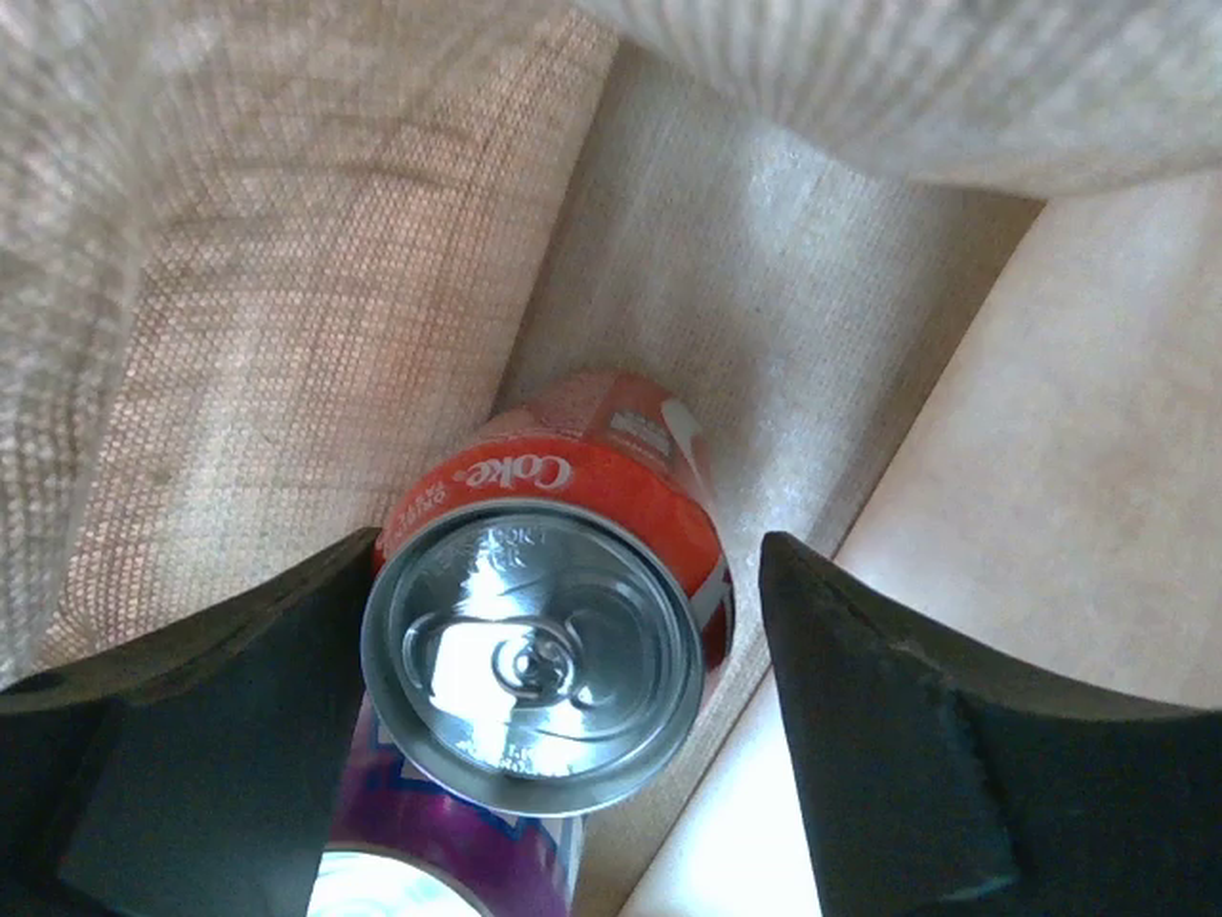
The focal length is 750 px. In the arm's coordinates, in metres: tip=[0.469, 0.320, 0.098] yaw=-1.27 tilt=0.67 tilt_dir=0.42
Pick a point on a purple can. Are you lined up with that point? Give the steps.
Purple can: at (413, 849)
Where the gripper would land if it went straight down: (573, 550)
Gap right in the image ≈ -0.023 m
Gap up in the image ≈ -0.042 m
Image right, in the arm's axes = (cos(yaw), sin(yaw)) = (cos(-1.27), sin(-1.27)) = (0.296, -0.955)
Image up, in the arm's axes = (-sin(yaw), cos(yaw)) = (0.955, 0.296)
Move = gap right × image right + gap up × image up = -0.023 × (0.296, -0.955) + (-0.042) × (0.955, 0.296) = (-0.047, 0.010) m
New position = tip + move = (0.469, 0.320) + (-0.047, 0.010) = (0.422, 0.330) m
Distance to move = √((-0.047)² + 0.010²) = 0.048 m
Lined up (within 0.02 m)? 0.048 ≥ 0.02, so no
